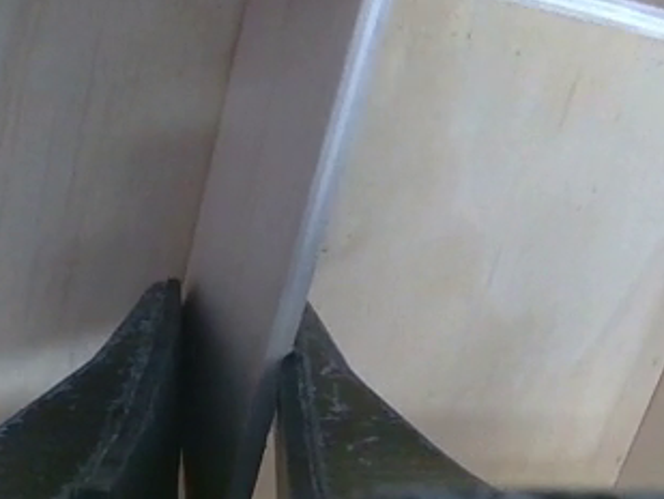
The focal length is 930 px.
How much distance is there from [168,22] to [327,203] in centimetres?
4.7

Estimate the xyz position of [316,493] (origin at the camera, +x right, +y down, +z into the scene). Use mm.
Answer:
(-1, 19, 75)

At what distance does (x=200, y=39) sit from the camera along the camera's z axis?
14.5 cm

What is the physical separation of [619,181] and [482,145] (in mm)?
32

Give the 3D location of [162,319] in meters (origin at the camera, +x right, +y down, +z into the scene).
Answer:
(-0.023, 0.009, 0.125)

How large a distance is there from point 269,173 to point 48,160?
0.134ft

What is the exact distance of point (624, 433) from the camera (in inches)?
8.13

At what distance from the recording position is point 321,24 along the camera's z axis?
11.9 cm

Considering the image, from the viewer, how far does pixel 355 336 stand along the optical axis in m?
0.17

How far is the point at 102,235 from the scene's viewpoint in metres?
0.15

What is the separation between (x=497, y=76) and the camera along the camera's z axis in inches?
6.52

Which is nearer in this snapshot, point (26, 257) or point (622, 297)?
point (26, 257)

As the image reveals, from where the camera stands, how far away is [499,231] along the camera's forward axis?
17.9 centimetres

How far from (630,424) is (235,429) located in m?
0.11

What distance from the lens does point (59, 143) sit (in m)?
0.14

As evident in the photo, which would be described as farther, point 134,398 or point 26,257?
point 26,257

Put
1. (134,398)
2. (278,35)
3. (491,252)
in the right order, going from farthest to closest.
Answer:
(491,252), (278,35), (134,398)

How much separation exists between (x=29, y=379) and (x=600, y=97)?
11.5 cm

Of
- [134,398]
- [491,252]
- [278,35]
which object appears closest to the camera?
[134,398]

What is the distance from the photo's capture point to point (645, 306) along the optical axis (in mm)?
197

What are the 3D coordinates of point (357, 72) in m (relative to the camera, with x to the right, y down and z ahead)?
(0.003, -0.022, 0.112)

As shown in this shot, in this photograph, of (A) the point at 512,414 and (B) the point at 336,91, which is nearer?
(B) the point at 336,91
